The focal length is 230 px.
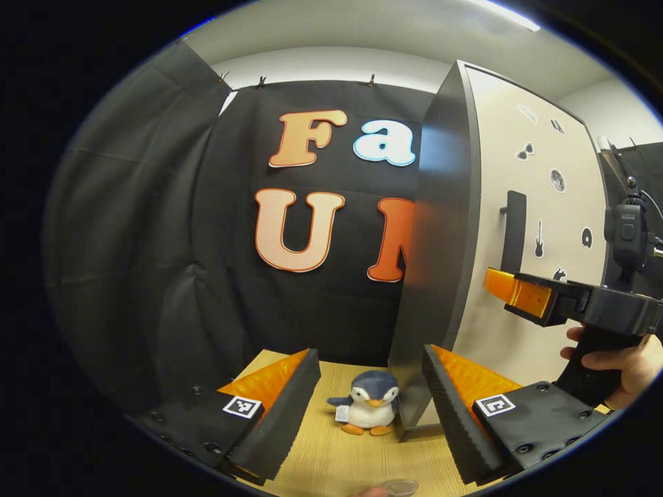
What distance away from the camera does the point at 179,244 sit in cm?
69.2

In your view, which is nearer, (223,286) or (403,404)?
(403,404)

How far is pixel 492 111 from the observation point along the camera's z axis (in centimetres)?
22.4

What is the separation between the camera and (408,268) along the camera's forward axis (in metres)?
0.57

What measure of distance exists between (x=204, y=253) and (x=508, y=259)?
919mm

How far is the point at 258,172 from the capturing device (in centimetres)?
80.3

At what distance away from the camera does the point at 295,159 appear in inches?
30.90

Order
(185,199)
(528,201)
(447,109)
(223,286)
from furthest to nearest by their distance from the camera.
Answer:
(223,286) > (185,199) > (447,109) > (528,201)

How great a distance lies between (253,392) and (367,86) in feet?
3.97

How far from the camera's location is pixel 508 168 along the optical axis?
225 mm

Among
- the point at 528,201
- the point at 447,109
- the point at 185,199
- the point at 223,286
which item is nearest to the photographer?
the point at 528,201

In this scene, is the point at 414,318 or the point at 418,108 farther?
the point at 418,108

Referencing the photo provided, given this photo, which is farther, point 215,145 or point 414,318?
point 215,145

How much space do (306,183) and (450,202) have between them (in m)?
0.57

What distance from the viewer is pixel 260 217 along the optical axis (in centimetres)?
79.6

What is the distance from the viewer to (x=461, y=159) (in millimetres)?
273

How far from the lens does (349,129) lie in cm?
78.2

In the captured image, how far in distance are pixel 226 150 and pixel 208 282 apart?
2.003ft

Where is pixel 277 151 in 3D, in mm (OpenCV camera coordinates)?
(-233, -438, 796)

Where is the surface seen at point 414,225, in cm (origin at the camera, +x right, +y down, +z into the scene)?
(22.3, -7.3, 56.9)

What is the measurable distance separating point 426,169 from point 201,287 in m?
0.92

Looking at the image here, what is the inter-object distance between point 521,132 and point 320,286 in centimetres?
75.8

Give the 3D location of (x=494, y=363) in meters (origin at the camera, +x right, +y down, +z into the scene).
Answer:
(0.251, 0.215, 0.236)
